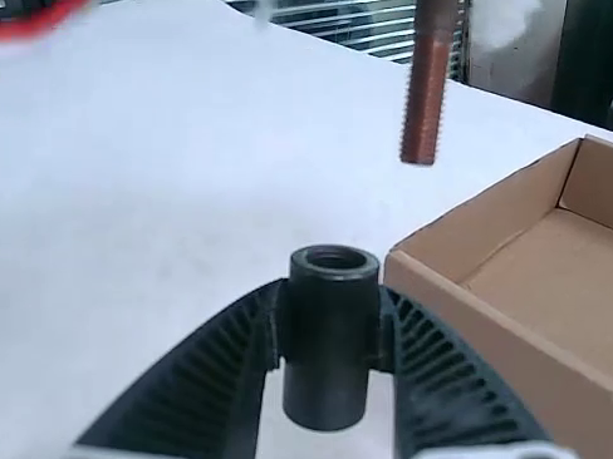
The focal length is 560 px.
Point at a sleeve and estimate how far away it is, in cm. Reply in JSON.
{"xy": [333, 340], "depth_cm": 11.7}
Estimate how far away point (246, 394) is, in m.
0.098
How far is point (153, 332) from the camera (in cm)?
21.0
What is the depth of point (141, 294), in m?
0.228
